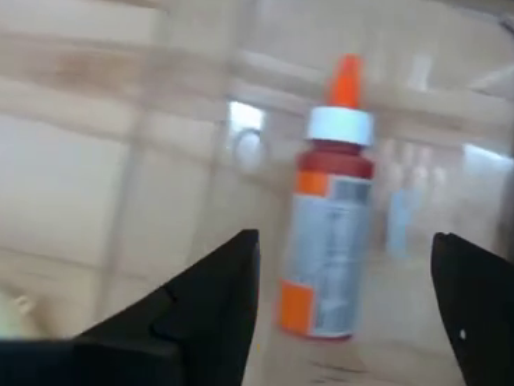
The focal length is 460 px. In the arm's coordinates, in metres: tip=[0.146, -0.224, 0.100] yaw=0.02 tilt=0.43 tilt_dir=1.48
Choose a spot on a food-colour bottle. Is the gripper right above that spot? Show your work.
Food-colour bottle: at (334, 176)
Going straight down, the gripper lands at: (324, 234)
Error right in the picture ≈ 0.004 m
Error up in the picture ≈ 0.023 m
Picture right, in the arm's axes = (cos(yaw), sin(yaw)) = (cos(0.02), sin(0.02)) = (1.000, 0.020)
Picture up, in the arm's axes = (-sin(yaw), cos(yaw)) = (-0.020, 1.000)
Move = error right × picture right + error up × picture up = 0.004 × (1.000, 0.020) + 0.023 × (-0.020, 1.000) = (0.004, 0.023) m
Goal = tip + move = (0.146, -0.224) + (0.004, 0.023) = (0.150, -0.201) m
Length of the move = √(0.004² + 0.023²) = 0.023 m
Lined up (within 0.02 m)? 0.023 ≥ 0.02, so no
